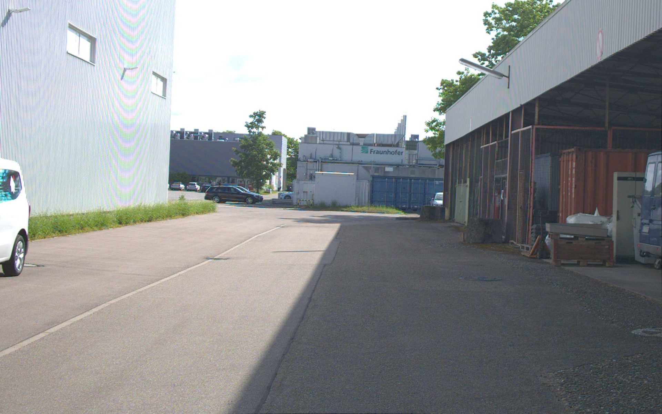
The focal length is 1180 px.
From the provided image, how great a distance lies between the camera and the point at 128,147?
4845 cm

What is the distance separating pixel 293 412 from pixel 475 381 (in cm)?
191

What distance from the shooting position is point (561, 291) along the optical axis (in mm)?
18275

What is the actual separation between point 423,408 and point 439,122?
63.7m

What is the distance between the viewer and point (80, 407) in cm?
825

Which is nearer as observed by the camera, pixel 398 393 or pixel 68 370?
pixel 398 393

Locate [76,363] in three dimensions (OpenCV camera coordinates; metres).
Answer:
(-2.20, 1.39, 10.32)

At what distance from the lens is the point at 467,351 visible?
1144cm

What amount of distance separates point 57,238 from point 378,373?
769 inches

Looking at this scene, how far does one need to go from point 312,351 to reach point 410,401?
105 inches

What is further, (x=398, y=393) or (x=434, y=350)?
(x=434, y=350)

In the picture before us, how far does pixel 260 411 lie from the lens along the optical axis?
26.5ft

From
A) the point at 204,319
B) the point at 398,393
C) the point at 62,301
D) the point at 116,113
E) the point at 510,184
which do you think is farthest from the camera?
the point at 116,113

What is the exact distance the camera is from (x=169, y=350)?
1116cm

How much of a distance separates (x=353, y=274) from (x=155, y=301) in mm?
5700

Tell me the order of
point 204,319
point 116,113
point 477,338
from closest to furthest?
1. point 477,338
2. point 204,319
3. point 116,113

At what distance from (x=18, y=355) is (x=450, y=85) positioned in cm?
6200

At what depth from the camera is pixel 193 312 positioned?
47.1 ft

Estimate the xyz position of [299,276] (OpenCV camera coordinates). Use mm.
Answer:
(-507, 1252, 20328)

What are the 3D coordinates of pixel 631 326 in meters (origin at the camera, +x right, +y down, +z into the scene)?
(3.50, 1.42, 13.66)

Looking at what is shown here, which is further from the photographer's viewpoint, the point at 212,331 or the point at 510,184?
the point at 510,184

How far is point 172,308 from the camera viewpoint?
580 inches

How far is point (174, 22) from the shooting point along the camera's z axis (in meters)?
58.3
